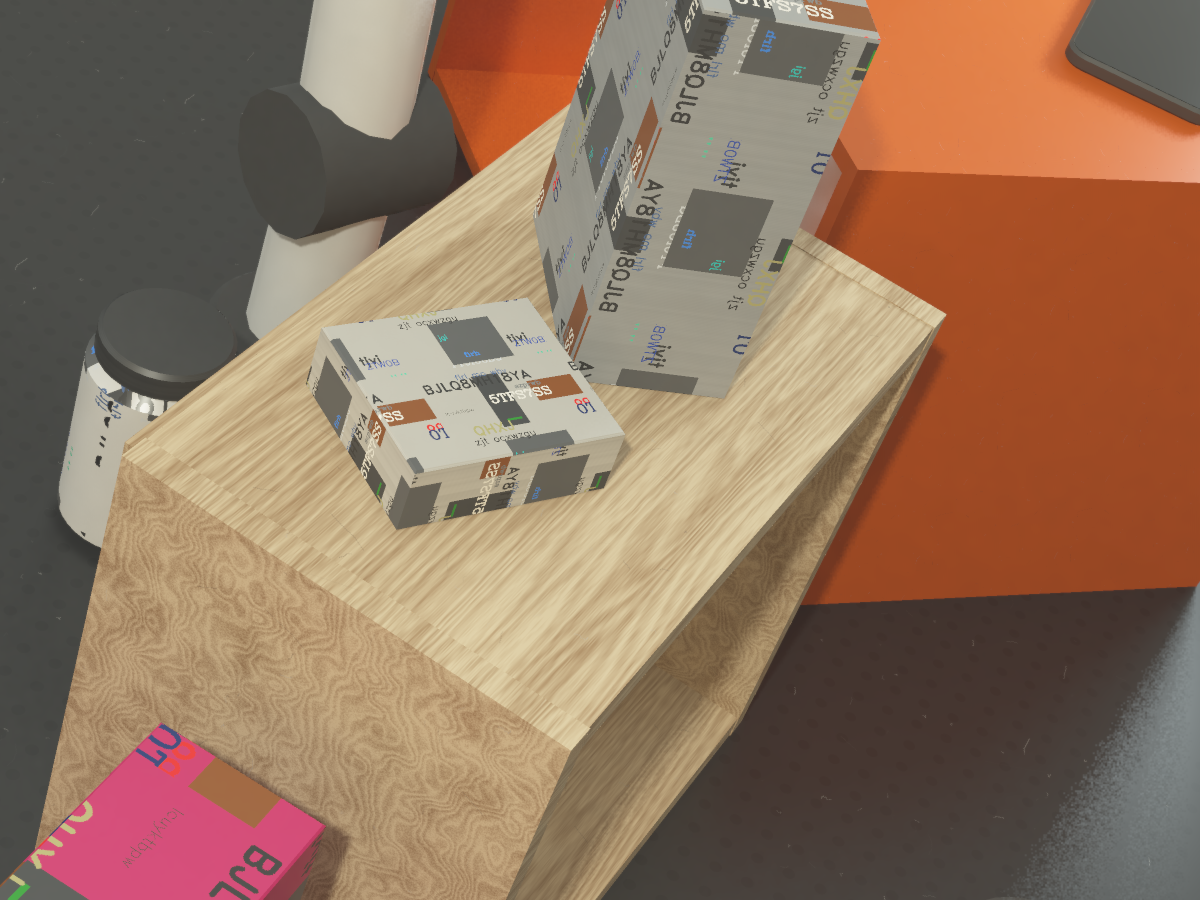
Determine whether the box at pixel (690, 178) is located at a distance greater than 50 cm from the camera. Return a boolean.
true
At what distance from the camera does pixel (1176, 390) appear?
approx. 117.2 cm
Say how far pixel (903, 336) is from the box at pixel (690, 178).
approx. 16.9 cm
